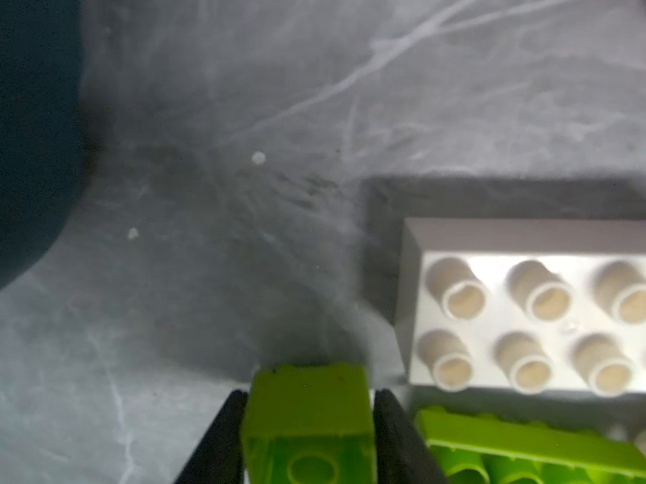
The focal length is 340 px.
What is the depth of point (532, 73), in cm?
7.2
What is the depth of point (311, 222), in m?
0.09
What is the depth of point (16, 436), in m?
0.12
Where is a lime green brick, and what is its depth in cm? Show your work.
Position in the image: (307, 427)
Endpoints: (241, 445), (374, 438)
Apparent size = √((374 - 241)² + (445 - 438)²) = 133 px
Actual size ≈ 2.9 cm
Distance from the camera = focal length · actual size / apparent size = 340 · 2.9 / 133 = 7.4 cm
